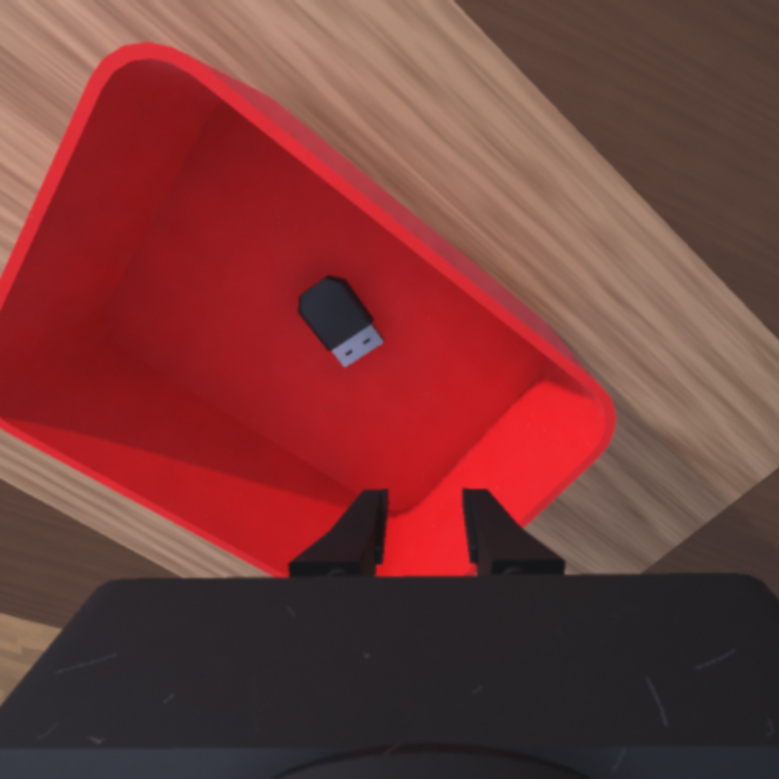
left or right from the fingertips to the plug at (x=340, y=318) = left
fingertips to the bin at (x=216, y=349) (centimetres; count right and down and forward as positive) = -11, -1, +12
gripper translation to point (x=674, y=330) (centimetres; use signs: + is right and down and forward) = +13, -2, +13
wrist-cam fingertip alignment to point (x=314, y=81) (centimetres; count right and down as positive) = -5, -13
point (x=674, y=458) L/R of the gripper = right
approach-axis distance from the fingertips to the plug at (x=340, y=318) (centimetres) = 11
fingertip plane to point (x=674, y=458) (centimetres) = 13
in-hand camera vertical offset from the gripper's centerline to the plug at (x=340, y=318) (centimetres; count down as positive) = -3
